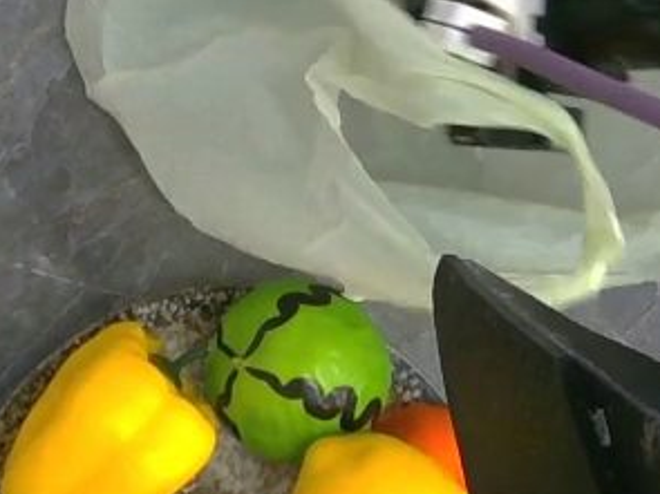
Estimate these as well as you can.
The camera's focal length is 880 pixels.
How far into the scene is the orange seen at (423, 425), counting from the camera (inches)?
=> 15.9
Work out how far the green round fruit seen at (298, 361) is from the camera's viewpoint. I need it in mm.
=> 365
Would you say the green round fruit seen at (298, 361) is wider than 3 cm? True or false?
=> true
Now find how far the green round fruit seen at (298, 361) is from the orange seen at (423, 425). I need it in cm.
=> 8.3
